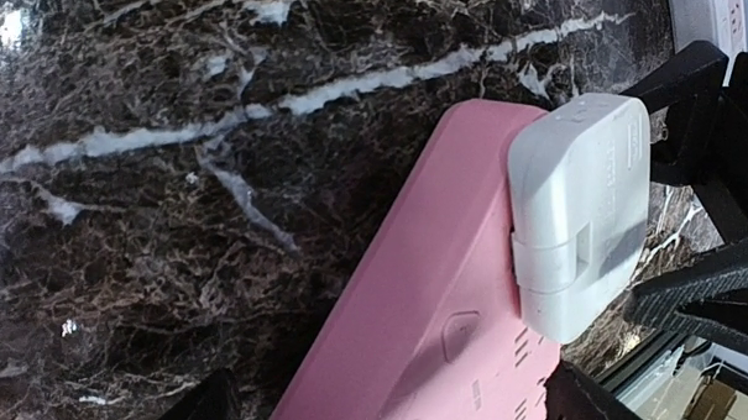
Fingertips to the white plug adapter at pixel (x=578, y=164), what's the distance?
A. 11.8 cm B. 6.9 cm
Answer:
B.
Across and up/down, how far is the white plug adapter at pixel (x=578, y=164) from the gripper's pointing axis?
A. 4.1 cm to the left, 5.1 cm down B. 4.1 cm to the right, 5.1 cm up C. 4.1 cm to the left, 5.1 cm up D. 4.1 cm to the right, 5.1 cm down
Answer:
B.
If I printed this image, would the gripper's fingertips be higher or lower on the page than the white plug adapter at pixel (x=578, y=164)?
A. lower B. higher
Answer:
A.
